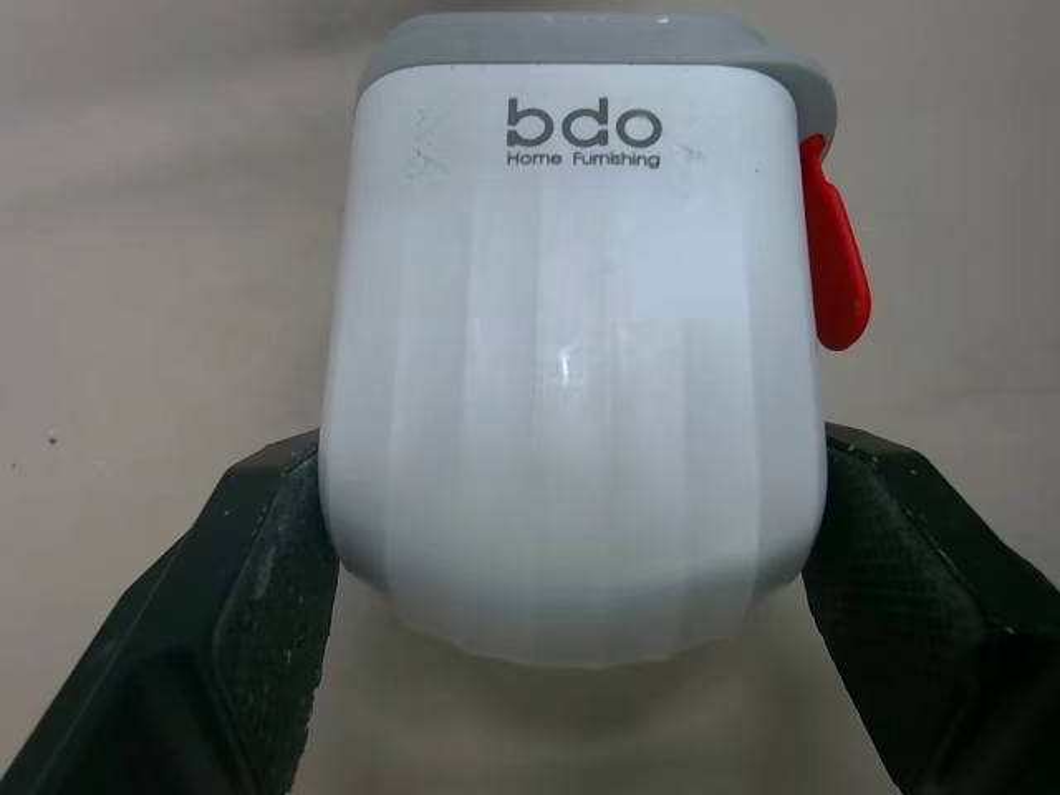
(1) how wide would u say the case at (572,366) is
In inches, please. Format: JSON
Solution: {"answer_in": 2.3}
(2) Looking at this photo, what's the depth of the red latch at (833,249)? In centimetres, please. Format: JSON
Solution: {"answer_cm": 9.2}
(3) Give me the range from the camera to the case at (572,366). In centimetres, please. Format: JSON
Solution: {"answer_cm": 7.2}
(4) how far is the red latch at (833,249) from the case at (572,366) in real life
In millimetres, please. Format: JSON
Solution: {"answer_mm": 46}
